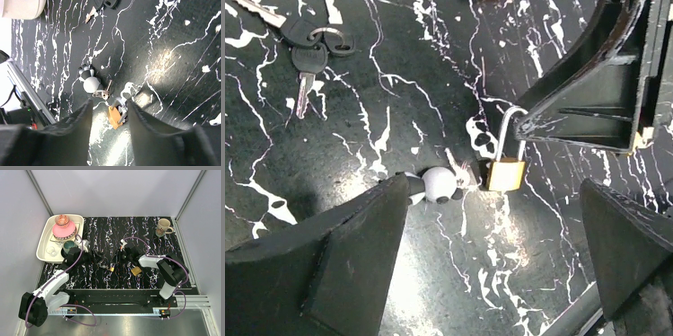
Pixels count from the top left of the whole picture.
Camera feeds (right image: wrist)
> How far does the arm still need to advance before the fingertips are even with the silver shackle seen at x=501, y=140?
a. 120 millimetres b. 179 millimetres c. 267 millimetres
a
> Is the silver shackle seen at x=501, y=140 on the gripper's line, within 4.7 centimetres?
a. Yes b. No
b
